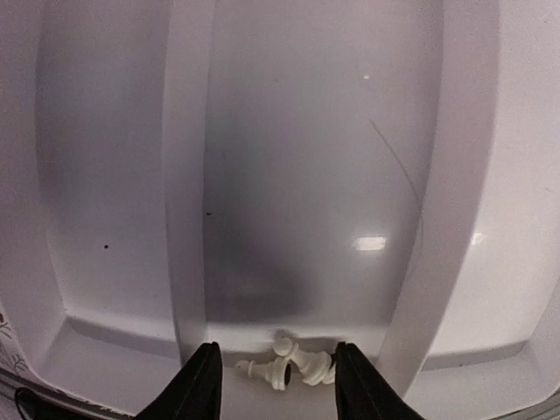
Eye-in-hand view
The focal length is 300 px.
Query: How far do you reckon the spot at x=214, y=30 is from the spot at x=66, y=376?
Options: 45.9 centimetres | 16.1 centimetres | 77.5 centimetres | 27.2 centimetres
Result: 16.1 centimetres
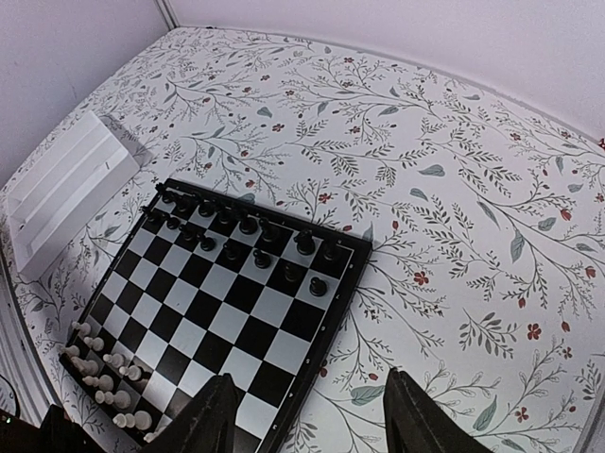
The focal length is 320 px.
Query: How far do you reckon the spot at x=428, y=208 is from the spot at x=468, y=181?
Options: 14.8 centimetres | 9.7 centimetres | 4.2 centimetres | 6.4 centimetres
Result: 6.4 centimetres
